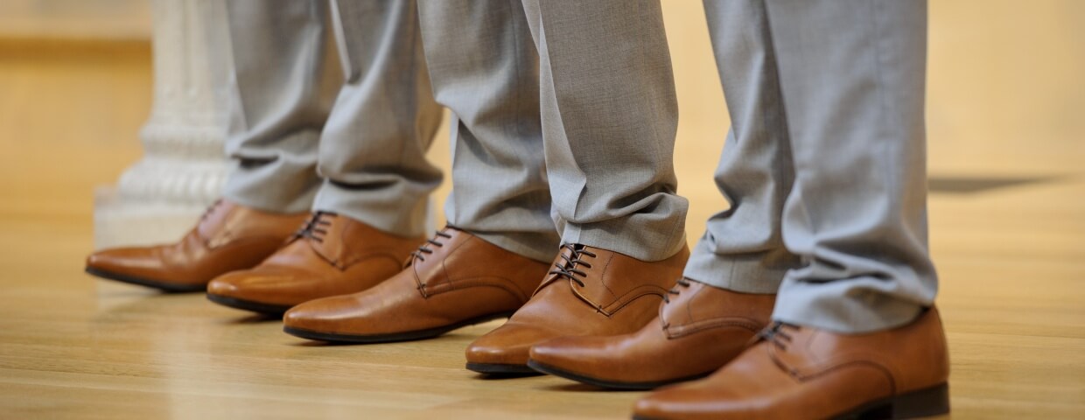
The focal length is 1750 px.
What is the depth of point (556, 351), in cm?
138.5
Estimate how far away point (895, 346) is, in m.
1.285
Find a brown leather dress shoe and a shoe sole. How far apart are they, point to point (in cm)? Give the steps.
Brown leather dress shoe: pixel (424, 294), depth ≈ 162.9 cm
Shoe sole: pixel (393, 335), depth ≈ 162.6 cm
Gap in the image plane ≈ 4.8 cm
Depth gap = 162.9 − 162.6 = 0.3 cm
Distance = √(gap in the image plane² + depth gap²) = √(4.8² + 0.3²) = 4.8 cm
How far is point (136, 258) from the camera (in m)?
1.965
